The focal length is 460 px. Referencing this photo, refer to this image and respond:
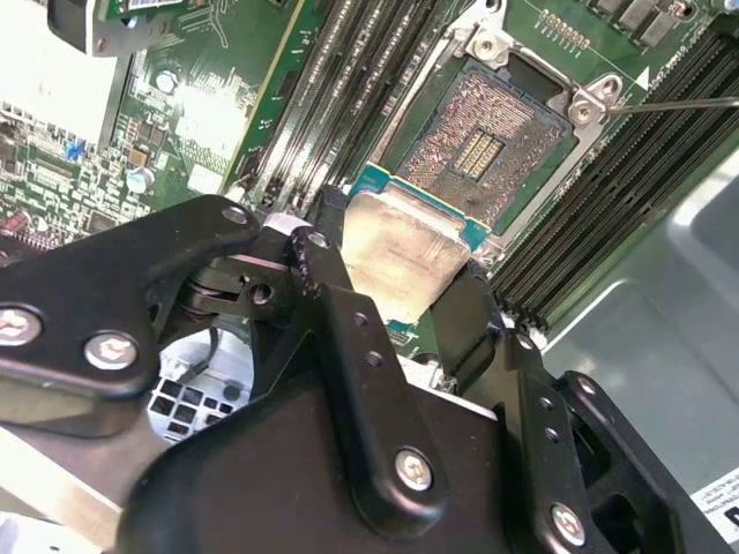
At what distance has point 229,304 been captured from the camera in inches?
3.97

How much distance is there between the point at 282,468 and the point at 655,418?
16.5 cm

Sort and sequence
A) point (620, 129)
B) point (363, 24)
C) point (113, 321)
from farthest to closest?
point (620, 129), point (363, 24), point (113, 321)

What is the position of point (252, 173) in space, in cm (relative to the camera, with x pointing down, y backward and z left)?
(-4.1, -18.7, 4.7)

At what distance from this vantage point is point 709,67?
0.168 metres

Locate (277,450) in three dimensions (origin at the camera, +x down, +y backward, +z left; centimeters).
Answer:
(2.4, -6.2, 1.2)

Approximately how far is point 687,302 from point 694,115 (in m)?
0.074

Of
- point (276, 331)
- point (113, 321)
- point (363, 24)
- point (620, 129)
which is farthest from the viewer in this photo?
point (620, 129)

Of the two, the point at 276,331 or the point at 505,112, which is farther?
the point at 505,112

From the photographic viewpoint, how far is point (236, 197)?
183 millimetres

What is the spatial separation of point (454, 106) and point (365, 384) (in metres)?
0.138

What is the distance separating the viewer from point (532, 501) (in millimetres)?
68

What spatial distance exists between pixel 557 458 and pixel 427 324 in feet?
0.533

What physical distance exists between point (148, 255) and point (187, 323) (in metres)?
0.021

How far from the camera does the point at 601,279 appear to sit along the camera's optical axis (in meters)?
0.221

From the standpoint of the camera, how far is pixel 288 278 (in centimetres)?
10.6

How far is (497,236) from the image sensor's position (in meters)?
0.209

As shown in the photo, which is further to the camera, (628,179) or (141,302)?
(628,179)

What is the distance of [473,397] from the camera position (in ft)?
0.366

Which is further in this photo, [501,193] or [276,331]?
[501,193]

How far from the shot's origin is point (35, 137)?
18.9 cm

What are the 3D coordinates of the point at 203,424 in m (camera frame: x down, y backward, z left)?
(0.088, -0.270, 0.097)
